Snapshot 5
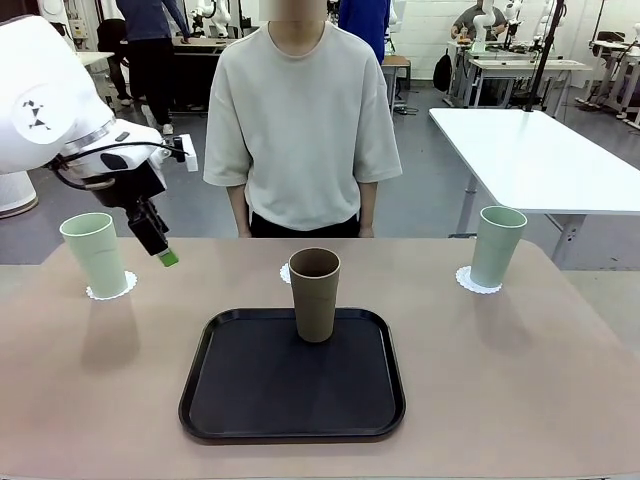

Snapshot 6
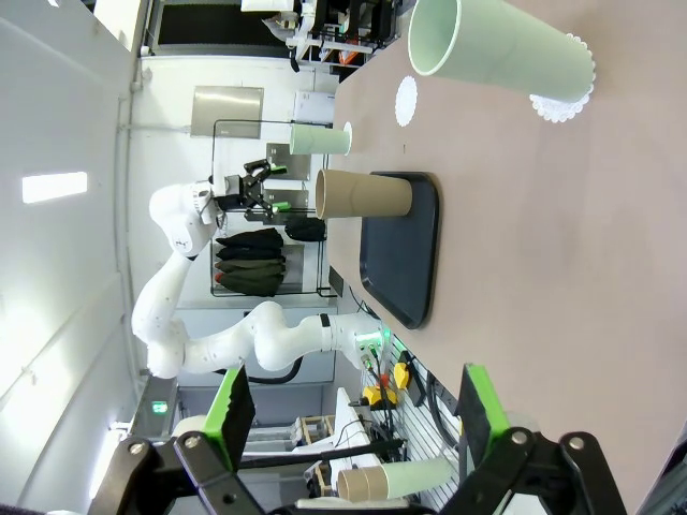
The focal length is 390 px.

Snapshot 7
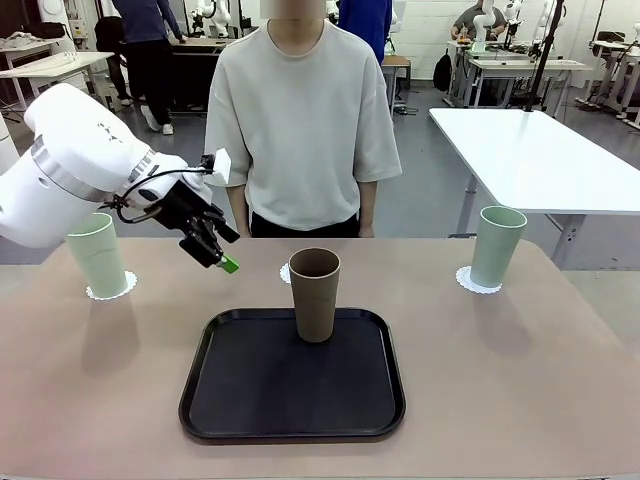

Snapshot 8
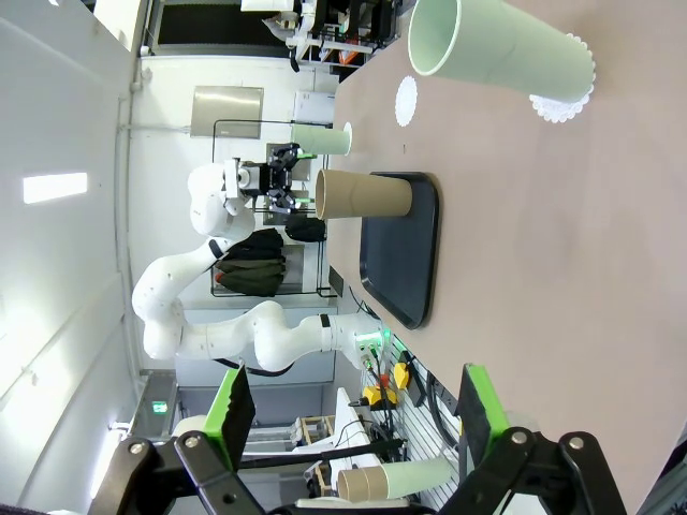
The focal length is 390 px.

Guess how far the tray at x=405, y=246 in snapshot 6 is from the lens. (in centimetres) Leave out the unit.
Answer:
69
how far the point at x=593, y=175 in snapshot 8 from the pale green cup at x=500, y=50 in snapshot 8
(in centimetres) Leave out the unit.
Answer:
14
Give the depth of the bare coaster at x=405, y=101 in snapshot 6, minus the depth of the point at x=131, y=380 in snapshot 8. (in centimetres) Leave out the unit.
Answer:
-357
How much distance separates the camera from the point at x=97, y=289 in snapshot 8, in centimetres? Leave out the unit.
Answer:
329
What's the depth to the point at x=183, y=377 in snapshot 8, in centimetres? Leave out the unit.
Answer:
439
